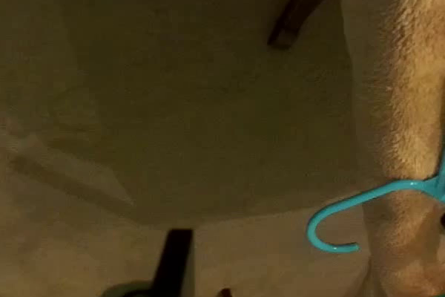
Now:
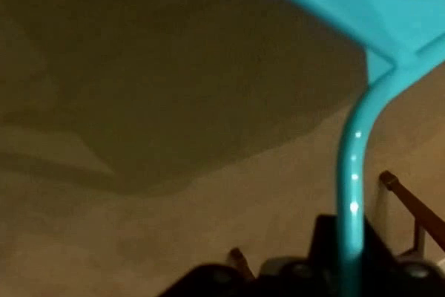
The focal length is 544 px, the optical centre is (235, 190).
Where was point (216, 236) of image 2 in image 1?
[210, 274]
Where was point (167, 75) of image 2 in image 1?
[198, 138]
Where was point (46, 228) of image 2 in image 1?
[67, 236]
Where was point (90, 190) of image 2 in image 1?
[112, 214]
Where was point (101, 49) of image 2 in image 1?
[146, 107]
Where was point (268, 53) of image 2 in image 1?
[289, 137]
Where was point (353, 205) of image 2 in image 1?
moved
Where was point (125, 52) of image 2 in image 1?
[166, 113]
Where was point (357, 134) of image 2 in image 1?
moved
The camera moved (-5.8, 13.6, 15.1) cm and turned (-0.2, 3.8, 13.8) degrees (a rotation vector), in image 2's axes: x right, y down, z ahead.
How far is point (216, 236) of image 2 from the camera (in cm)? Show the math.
In image 1: (210, 274)
Lens distortion: small
With the camera's turn undone = (210, 274) rotated by (0.2, -3.8, -13.8) degrees = (195, 280)
Parallax in y = 280 - 236 = 44 px
Pixels from centre = 280 - 190 = 90 px
Depth = (focal length * move down - pixels from centre * move ahead) / parallax = (544 * 13.6 - 90 * 15.1) / 44 = (7398.4 - 1359) / 44 = 6039.4 / 44 = 137.3 cm
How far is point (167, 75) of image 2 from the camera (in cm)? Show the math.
In image 1: (198, 138)
Lens distortion: small
With the camera's turn undone = (198, 138) rotated by (0.2, -3.8, -13.8) degrees = (150, 150)
Parallax in y = 150 - 75 = 75 px
Pixels from centre = 150 - 190 = -40 px
Depth = (focal length * move down - pixels from centre * move ahead) / parallax = (544 * 13.6 - (-40) * 15.1) / 75 = (7398.4 - (-604)) / 75 = 8002.4 / 75 = 106.7 cm
